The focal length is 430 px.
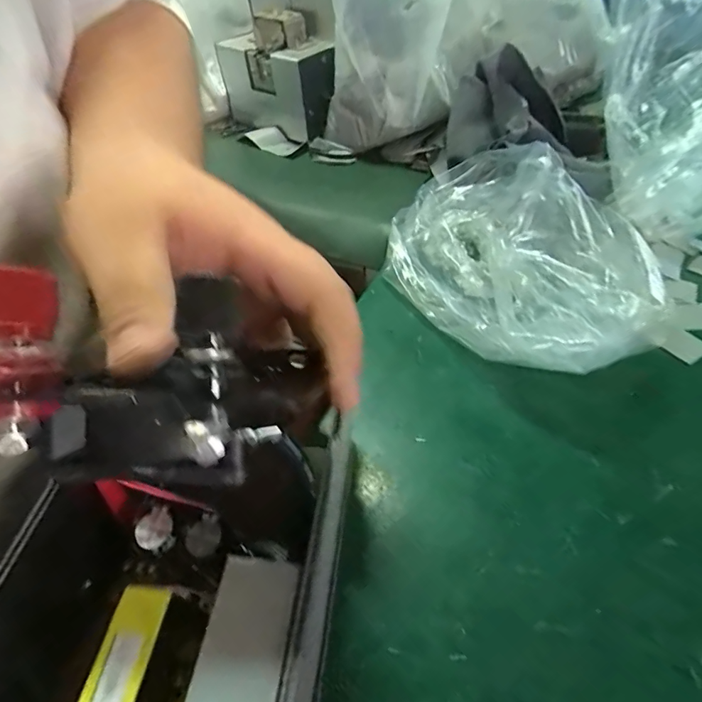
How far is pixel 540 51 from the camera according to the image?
470 millimetres

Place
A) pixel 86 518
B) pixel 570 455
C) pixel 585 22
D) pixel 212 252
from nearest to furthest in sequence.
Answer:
pixel 212 252
pixel 86 518
pixel 570 455
pixel 585 22

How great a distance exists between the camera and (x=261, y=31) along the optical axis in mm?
423

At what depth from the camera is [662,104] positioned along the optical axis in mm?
328

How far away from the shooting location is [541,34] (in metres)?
0.469

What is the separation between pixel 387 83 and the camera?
15.13 inches

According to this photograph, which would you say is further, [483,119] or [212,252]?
[483,119]

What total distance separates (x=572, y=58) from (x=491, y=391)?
41.5cm

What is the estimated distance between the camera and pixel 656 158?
0.313m

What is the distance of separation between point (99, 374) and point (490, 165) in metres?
0.298

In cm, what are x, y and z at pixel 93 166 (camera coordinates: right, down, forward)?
(-10.2, -7.3, 17.2)

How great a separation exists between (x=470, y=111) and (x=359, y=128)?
0.328 feet

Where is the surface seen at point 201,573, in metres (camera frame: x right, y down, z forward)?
(-0.052, 0.077, 0.149)

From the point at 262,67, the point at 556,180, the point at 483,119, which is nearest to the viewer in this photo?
the point at 556,180

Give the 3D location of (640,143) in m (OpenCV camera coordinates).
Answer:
(0.211, -0.151, 0.315)

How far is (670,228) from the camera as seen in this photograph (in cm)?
31.1

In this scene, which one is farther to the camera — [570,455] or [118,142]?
[570,455]

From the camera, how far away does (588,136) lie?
40.6 cm

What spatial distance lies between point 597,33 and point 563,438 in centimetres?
48.4

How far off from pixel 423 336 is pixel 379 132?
23.7cm

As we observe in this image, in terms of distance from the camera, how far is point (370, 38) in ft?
1.206

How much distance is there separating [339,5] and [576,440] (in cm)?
38.2
